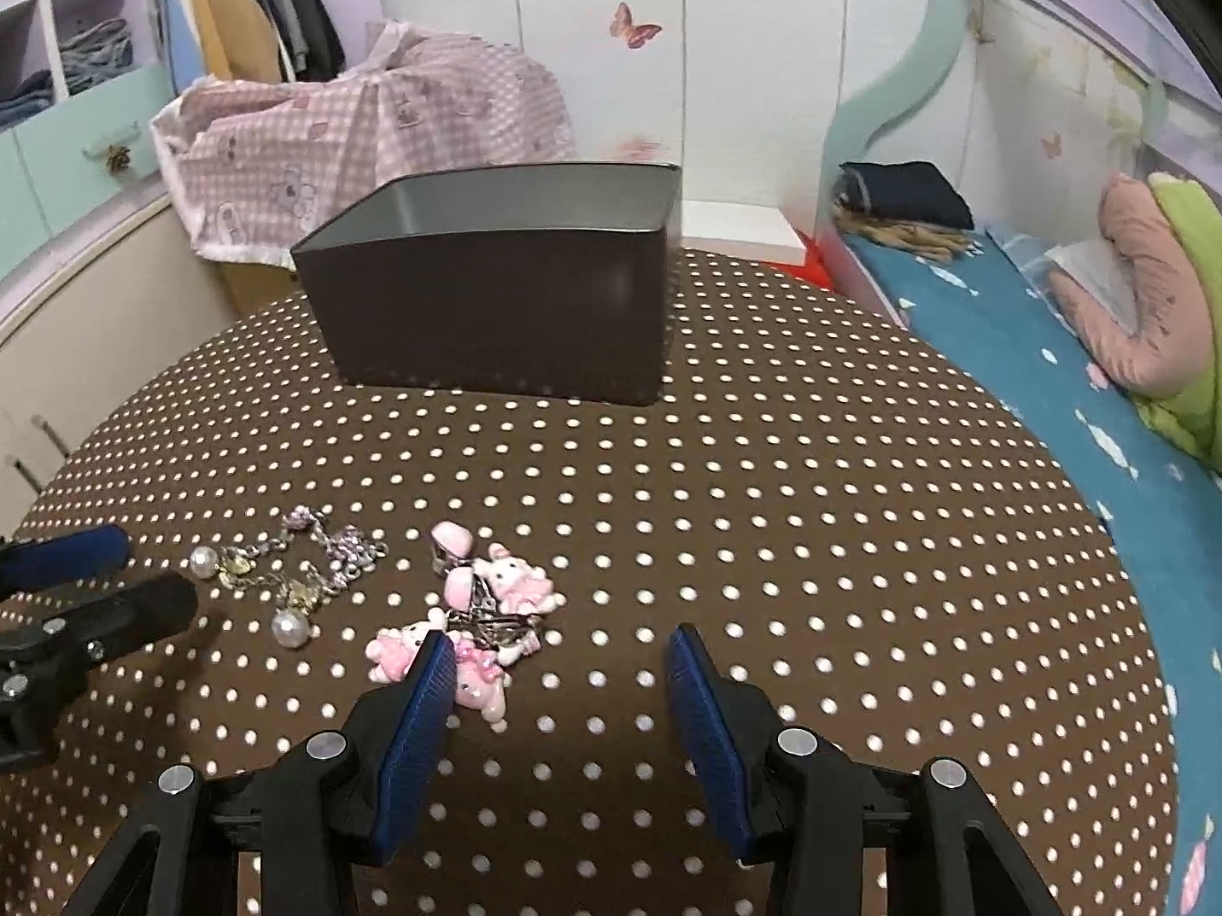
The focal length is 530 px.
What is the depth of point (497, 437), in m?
0.189
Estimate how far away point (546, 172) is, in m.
0.208
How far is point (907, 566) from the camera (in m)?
0.138
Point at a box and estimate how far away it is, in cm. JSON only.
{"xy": [496, 278], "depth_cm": 16.4}
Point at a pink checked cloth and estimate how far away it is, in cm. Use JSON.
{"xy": [259, 163], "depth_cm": 58.1}
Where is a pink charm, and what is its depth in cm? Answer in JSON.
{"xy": [524, 591], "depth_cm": 14.2}
